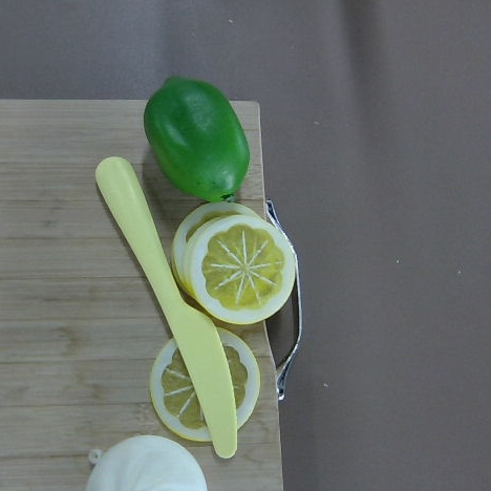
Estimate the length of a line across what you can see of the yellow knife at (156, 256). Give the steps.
Physical span ≈ 16.9 cm
Opposite edges: (113, 157), (236, 438)
Apparent span = sqrt((236 - 113)^2 + (438 - 157)^2) = 307 px
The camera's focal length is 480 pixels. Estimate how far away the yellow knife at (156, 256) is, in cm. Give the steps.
Distance = focal length * physical span / apparent span = 480 * 16.9 / 307 = 26.4 cm
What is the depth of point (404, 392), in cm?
28.6
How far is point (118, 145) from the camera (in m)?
0.29
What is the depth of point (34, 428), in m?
0.26
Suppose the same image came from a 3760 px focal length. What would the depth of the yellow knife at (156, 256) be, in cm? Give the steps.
Distance = focal length * physical span / apparent span = 3760 * 16.9 / 307 = 207.0 cm
